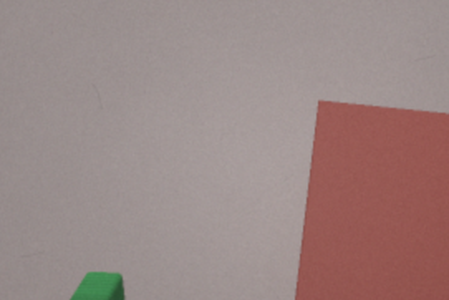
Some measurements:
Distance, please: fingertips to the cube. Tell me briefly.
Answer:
It's 3.1 cm.
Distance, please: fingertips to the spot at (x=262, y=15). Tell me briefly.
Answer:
It's 11.2 cm.
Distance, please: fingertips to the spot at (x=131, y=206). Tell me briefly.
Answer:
It's 7.8 cm.
